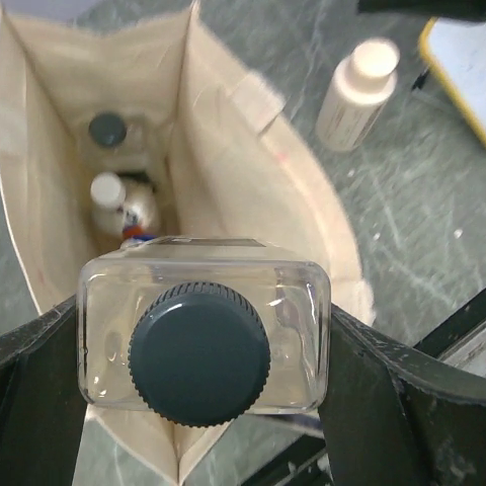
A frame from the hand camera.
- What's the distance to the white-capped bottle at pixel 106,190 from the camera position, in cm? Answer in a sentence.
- Relative to the camera, the white-capped bottle at pixel 106,190 sits at a depth of 38.6 centimetres.
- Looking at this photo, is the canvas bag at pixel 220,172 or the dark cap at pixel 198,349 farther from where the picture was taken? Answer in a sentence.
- Between the canvas bag at pixel 220,172 and the dark cap at pixel 198,349, the one lying at greater depth is the canvas bag.
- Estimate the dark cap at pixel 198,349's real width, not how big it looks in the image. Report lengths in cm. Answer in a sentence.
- The true width of the dark cap at pixel 198,349 is 3.3 centimetres.
